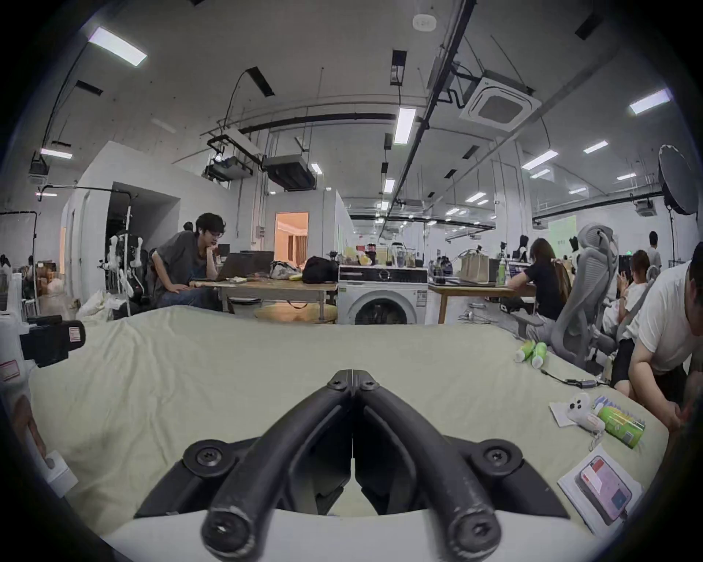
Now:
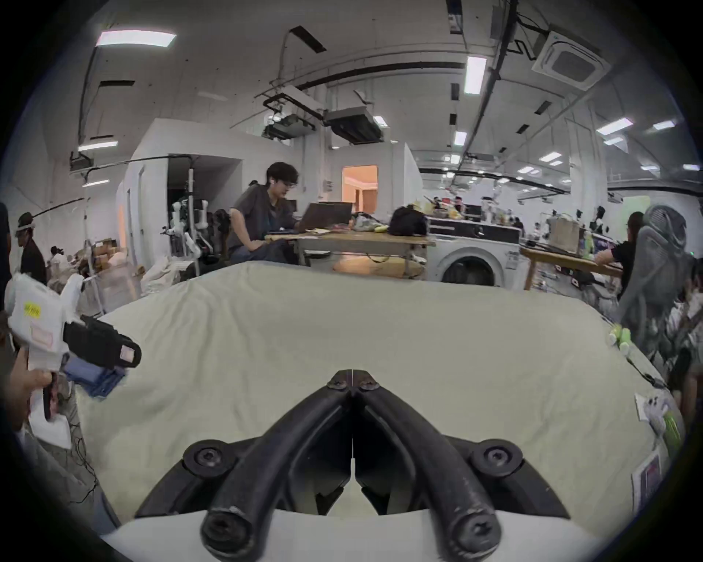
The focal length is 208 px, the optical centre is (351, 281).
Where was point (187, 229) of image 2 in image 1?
[121, 266]
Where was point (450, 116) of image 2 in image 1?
[382, 165]
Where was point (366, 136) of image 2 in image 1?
[300, 183]
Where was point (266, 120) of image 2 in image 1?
[209, 159]
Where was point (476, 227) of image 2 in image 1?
[384, 272]
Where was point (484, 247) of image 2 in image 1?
[393, 289]
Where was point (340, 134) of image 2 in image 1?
[276, 180]
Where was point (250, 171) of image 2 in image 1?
[186, 211]
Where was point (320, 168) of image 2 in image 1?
[254, 213]
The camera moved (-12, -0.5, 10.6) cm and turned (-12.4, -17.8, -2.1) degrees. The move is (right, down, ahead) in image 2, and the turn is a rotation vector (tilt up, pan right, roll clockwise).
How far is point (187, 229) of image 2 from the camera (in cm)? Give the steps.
In image 1: (121, 266)
Lens distortion: too large to triangulate
Depth by eye: about 234.0 cm
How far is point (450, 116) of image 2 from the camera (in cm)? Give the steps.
In image 1: (382, 165)
Lens distortion: too large to triangulate
Depth by eye: about 523.1 cm
